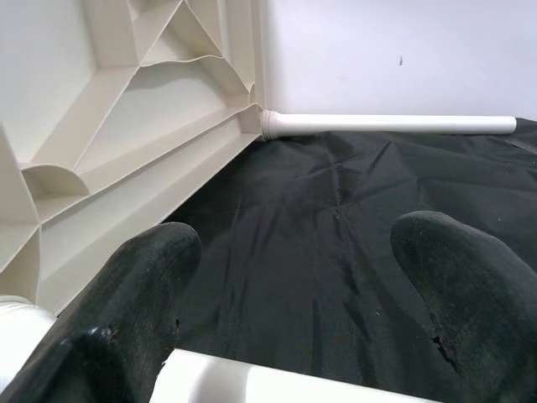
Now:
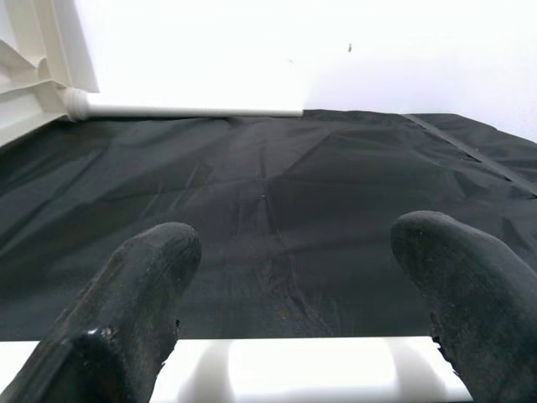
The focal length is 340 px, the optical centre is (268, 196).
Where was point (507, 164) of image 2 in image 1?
out of view
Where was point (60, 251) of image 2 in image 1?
hidden
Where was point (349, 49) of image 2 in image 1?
[403, 63]
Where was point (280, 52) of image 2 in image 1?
[335, 71]
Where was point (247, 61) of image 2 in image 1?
[304, 82]
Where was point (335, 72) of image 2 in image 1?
[390, 86]
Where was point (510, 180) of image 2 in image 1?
out of view
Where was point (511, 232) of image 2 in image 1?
out of view
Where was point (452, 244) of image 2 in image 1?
on the gripper
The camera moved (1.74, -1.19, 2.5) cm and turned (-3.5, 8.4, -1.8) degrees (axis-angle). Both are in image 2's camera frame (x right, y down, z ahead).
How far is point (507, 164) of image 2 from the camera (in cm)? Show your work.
Match in image 1: out of view, so can't triangulate
Depth by eye ≈ 40.2 cm
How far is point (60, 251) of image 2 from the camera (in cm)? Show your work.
Match in image 1: hidden, so can't triangulate
Depth by eye ≈ 21.5 cm
